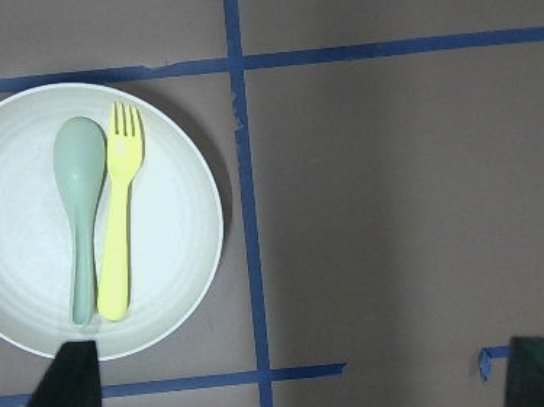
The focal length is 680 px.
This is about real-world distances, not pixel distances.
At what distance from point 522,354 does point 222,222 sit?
1.155 ft

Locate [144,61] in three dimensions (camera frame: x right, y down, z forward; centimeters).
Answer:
(-9.1, -10.1, 47.9)

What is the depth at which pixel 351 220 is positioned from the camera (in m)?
0.51

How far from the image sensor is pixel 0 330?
0.50 m

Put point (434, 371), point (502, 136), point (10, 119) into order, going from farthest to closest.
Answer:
point (434, 371) → point (502, 136) → point (10, 119)

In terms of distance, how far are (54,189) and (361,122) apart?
230mm

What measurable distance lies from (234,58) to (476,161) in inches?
7.60

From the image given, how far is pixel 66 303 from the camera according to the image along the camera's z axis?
0.51m

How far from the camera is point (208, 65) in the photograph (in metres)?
0.48

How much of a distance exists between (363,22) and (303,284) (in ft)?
0.65

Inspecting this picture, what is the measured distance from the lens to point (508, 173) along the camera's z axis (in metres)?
0.51

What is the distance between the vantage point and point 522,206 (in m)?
0.51

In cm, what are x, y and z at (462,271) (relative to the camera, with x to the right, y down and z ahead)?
(14.4, 5.2, 52.2)

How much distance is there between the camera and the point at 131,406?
0.53m

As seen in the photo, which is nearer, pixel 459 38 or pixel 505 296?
pixel 459 38

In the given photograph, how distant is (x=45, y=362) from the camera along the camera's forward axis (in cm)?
52.5

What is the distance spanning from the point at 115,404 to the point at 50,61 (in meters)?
0.27

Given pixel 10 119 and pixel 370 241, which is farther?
pixel 370 241

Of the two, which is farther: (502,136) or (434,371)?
(434,371)

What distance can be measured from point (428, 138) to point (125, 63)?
22.6 centimetres

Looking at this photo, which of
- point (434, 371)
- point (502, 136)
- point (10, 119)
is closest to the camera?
point (10, 119)

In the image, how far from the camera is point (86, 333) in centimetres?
51.0

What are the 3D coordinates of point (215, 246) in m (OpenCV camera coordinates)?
(-0.042, 0.032, 0.503)
